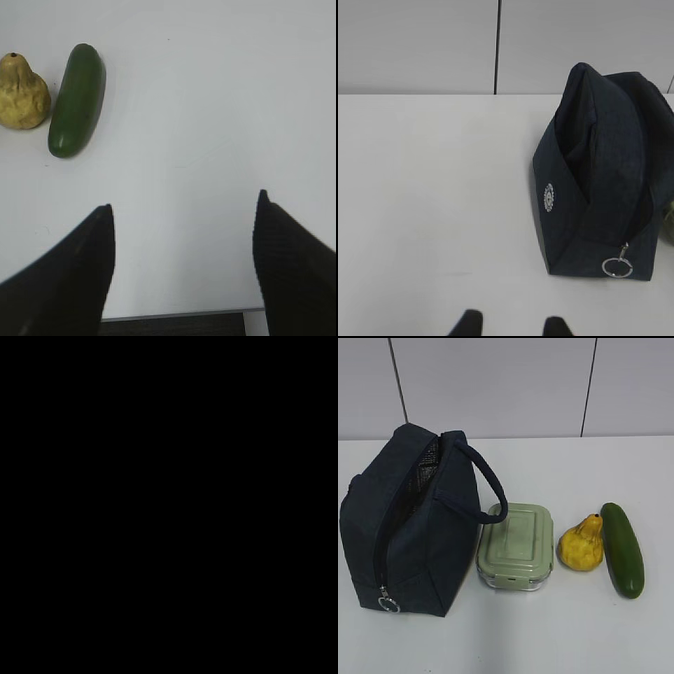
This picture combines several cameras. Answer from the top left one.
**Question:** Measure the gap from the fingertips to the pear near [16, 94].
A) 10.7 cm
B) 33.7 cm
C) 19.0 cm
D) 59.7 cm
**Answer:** B) 33.7 cm

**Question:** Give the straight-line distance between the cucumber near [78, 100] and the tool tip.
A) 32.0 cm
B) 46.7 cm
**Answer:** A) 32.0 cm

